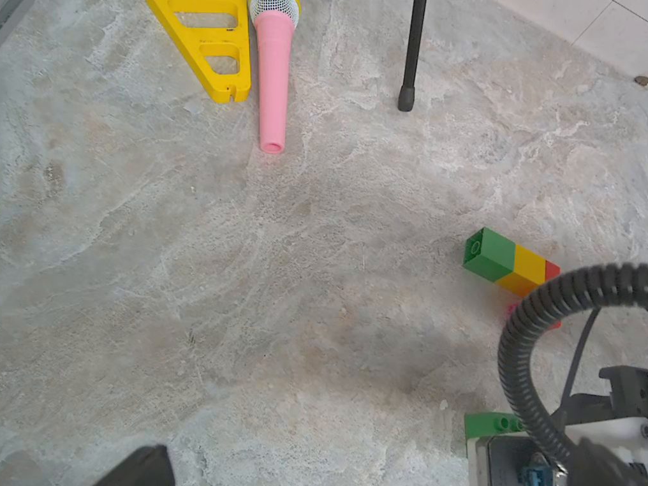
Please find the distance between the green brick located at (489, 250) and the gripper's fingertips.
A) 90.4 cm B) 149.6 cm C) 54.7 cm D) 33.0 cm

D

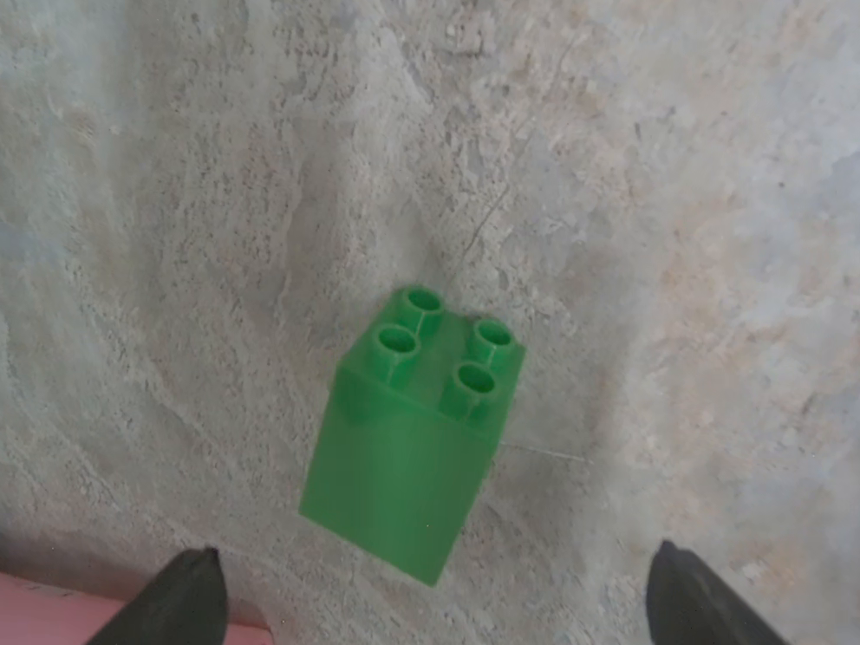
Please find the distance between the small green brick located at (429, 375) and the gripper's fingertips.
A) 3.0 cm B) 4.9 cm C) 1.8 cm

A

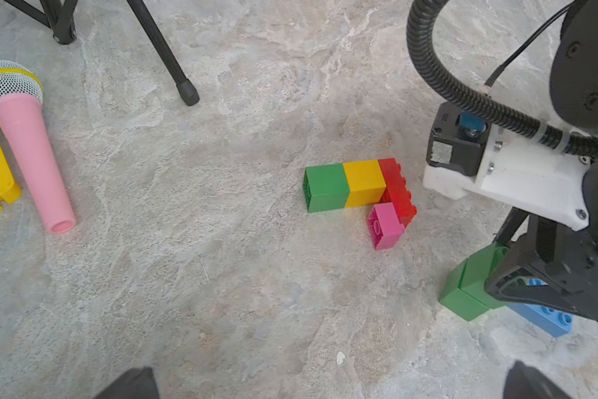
Please find the distance between the microphone located at (6, 85) and the gripper's fingertips.
A) 66.0 cm B) 40.2 cm

B

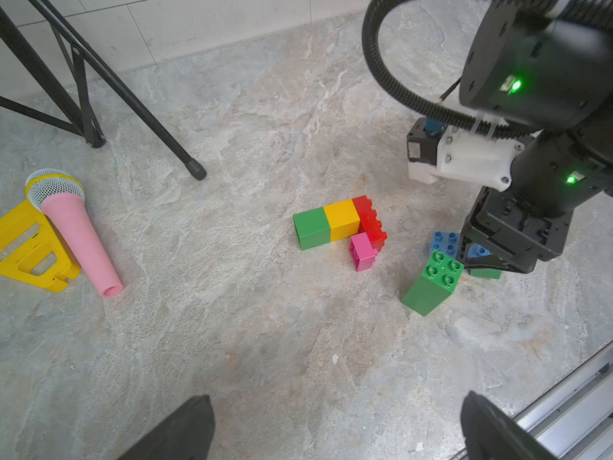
Please find the distance between the green brick located at (435, 284) and the gripper's fingertips.
A) 17.5 cm B) 10.4 cm

A

